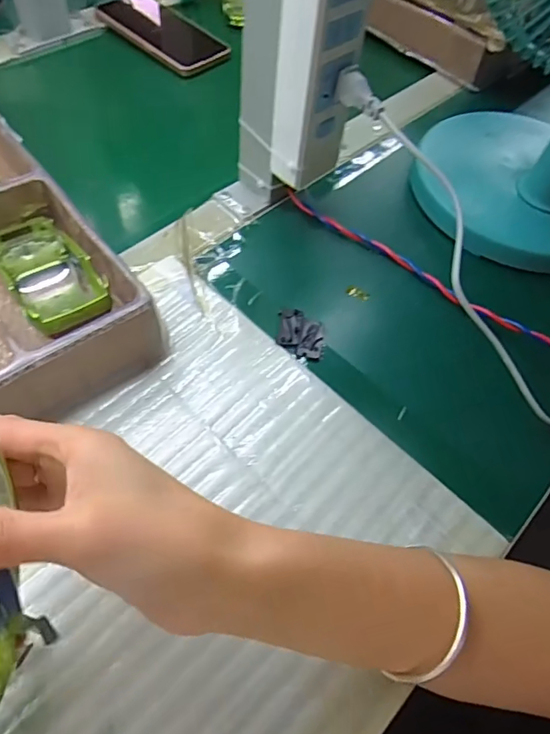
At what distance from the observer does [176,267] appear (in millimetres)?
388

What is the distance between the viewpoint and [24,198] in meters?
0.367

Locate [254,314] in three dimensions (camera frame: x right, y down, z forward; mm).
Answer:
(-15, -39, 376)

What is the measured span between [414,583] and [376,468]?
106 millimetres

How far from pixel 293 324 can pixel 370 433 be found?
3.92 inches

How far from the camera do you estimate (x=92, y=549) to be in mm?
159

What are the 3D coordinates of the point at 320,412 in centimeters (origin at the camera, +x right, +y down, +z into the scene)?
(3.0, 3.0, 33.2)

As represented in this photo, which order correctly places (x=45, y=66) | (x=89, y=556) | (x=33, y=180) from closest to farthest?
(x=89, y=556) → (x=33, y=180) → (x=45, y=66)

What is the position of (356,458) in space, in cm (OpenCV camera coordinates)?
(5.1, 5.7, 31.5)

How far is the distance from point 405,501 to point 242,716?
0.469 feet

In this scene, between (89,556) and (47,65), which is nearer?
(89,556)

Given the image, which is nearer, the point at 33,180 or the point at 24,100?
the point at 33,180

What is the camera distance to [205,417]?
32.5cm

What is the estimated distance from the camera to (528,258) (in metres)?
0.421

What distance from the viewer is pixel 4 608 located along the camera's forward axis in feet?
0.546

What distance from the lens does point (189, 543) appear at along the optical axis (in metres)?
0.171

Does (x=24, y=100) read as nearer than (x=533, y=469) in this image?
No

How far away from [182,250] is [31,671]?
0.928 ft

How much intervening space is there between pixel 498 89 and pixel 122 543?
0.648 m

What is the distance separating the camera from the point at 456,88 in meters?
0.564

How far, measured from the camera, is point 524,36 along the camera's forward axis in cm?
40.0

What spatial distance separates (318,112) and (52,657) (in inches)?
14.48

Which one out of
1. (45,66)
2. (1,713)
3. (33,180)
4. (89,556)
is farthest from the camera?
(45,66)
